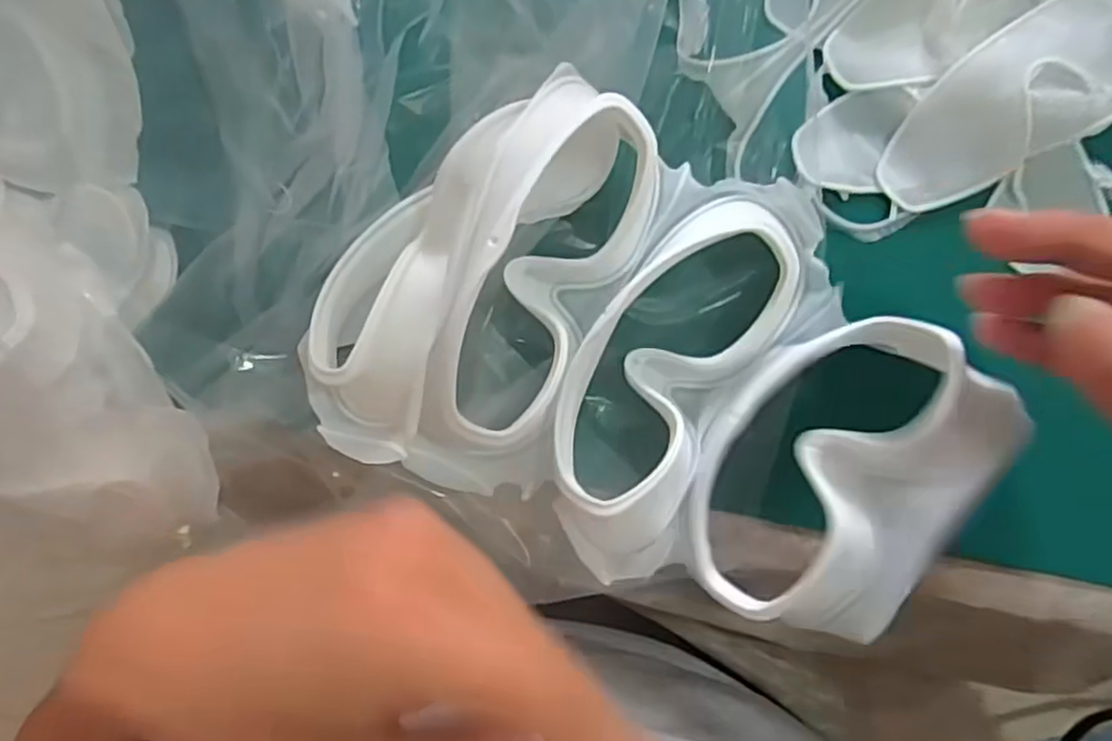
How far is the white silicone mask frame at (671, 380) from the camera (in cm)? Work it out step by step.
Opposite edges: (787, 182), (594, 575)
Real size ≈ 17.2 cm
Size in the image = sqrt((787 - 594)^2 + (575 - 182)^2) = 438 px
Focal length ≈ 700 px
Depth = focal length * real size / size in the image = 700 * 17.2 / 438 = 27.5 cm
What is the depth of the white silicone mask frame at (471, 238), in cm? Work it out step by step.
Opposite edges: (569, 64), (398, 463)
Real size ≈ 15.9 cm
Size in the image = sqrt((569 - 398)^2 + (463 - 64)^2) = 434 px
Depth = focal length * real size / size in the image = 700 * 15.9 / 434 = 25.6 cm
